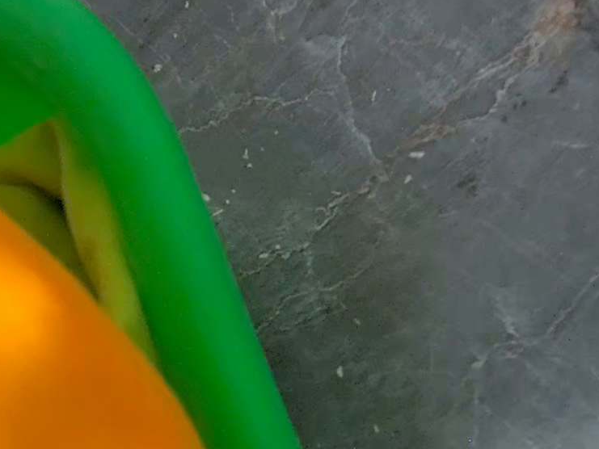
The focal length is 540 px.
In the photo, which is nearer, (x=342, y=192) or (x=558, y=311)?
(x=558, y=311)

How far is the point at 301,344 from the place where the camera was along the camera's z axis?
175mm

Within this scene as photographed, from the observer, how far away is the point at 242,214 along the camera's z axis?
185 mm

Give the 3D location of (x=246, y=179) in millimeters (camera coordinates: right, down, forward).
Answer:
(-18, -13, 185)

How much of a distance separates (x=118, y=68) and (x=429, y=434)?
0.424ft

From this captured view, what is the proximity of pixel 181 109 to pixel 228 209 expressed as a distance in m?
0.04

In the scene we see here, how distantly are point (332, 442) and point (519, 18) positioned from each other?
13.1cm

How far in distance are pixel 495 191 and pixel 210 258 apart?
4.10 inches

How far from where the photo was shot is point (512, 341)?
157 millimetres

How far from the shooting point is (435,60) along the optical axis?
0.557ft

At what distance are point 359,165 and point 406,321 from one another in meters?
0.05

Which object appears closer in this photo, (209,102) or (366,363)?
(366,363)

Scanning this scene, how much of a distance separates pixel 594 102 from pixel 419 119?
4.7cm

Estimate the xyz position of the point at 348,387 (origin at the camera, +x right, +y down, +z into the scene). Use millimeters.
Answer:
(15, 49, 170)

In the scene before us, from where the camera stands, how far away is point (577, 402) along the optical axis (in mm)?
151

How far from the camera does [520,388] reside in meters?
0.15

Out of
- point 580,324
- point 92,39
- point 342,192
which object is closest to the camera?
point 92,39

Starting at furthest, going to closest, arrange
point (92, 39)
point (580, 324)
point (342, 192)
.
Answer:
1. point (342, 192)
2. point (580, 324)
3. point (92, 39)

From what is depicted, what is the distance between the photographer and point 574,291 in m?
0.15

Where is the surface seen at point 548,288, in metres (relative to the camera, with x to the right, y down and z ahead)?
(0.070, 0.018, 0.156)

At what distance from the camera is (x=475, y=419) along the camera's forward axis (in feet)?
0.52

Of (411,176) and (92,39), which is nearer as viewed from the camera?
(92,39)

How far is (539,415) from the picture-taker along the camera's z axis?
15.3 centimetres
